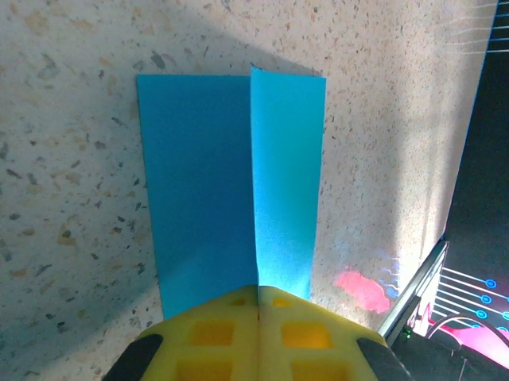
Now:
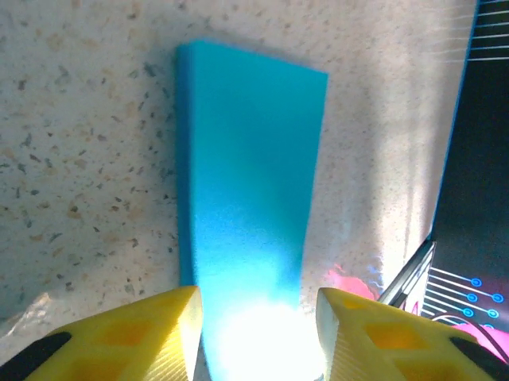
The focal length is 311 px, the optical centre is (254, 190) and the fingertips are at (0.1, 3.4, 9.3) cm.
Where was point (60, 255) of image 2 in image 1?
[49, 290]
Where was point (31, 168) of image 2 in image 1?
[9, 186]
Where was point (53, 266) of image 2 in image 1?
[41, 304]
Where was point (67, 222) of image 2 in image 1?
[58, 251]
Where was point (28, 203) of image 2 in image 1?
[6, 231]
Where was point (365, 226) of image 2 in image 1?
[384, 230]
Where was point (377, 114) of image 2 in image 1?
[401, 110]
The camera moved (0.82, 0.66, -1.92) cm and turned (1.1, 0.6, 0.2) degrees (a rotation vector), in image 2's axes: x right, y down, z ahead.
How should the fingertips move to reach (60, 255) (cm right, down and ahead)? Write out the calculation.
Match in image 1: (49, 290)
Lens distortion: small
Without the rotation = (49, 290) rotated by (-1.1, -0.6, -0.2) degrees = (43, 298)
Shift in y = 298 - 255 = 43 px
Pixels from centre = 298 - 190 = 108 px
Depth = (focal length * move down - pixels from centre * move ahead) / shift = (311 * 0.66 - 108 * (-1.92)) / 43 = (205.26 - (-207.36)) / 43 = 412.62 / 43 = 9.6 cm
Right of the camera = (x - centre x) * depth / focal length = (60 - 254) * 9.6 / 311 = -6.0 cm
Down from the camera = (y - centre y) * depth / focal length = (255 - 190) * 9.6 / 311 = 2.0 cm
From the fingertips = (right, down, depth) - fingertips = (-6.0, 2.0, 9.6) - (0.1, 3.4, 9.3) = (-6.1, -1.4, 0.3) cm
Would the fingertips close on that exact spot? no
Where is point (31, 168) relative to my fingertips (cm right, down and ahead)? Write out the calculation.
Match in image 1: (9, 186)
Lens distortion: small
Without the rotation = (9, 186) rotated by (-1.1, -0.6, -0.2) degrees = (4, 193)
Shift in x = 4 - 31 = -27 px
Pixels from centre = 4 - 254 = -250 px
Depth = (focal length * move right - pixels from centre * move ahead) / shift = (311 * 0.82 - (-250) * (-1.92)) / (-27) = (255.02 - 480) / (-27) = -224.98 / (-27) = 8.3 cm
Right of the camera = (x - centre x) * depth / focal length = (31 - 254) * 8.3 / 311 = -6.0 cm
Down from the camera = (y - centre y) * depth / focal length = (168 - 190) * 8.3 / 311 = -0.6 cm
From the fingertips = (right, down, depth) - fingertips = (-6.0, -0.6, 8.3) - (0.1, 3.4, 9.3) = (-6.1, -4.0, -1.0) cm
Would the fingertips close on that exact spot? no
